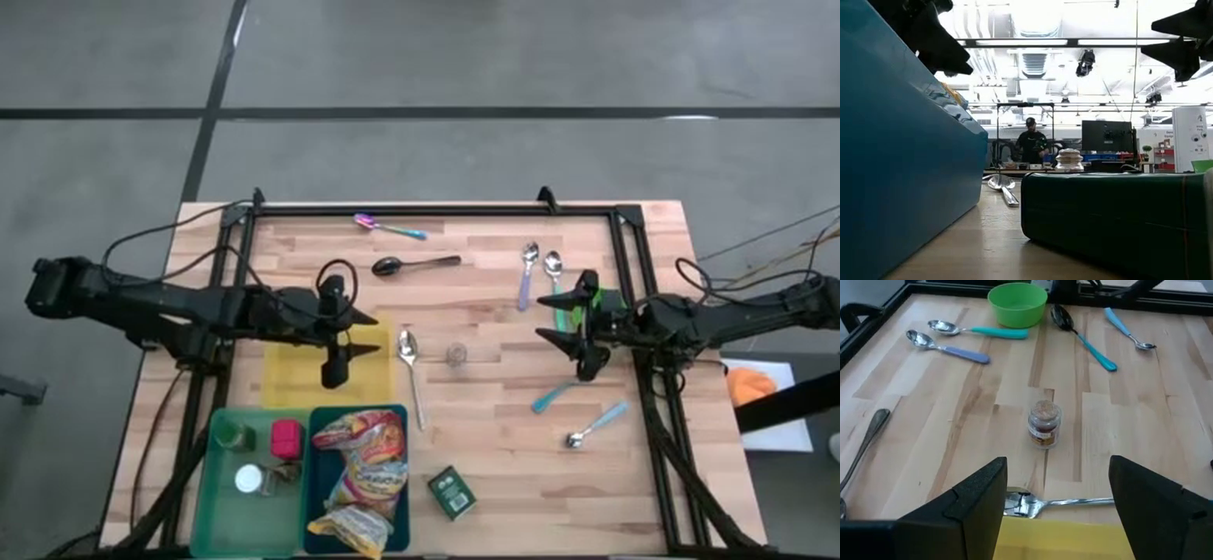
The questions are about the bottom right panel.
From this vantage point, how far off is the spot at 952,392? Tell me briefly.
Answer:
397 mm from the camera.
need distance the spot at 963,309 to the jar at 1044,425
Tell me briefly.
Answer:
Estimated: 397 mm.
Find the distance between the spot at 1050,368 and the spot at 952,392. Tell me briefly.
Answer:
Approximately 166 mm.
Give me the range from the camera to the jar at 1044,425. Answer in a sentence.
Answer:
That's 294 mm.
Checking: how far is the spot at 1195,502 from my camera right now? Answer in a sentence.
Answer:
That's 63 mm.
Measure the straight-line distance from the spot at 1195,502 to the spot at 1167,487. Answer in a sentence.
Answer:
I'd say 10 mm.
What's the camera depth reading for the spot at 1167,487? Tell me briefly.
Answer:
73 mm from the camera.
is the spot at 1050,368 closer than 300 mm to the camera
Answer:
No.
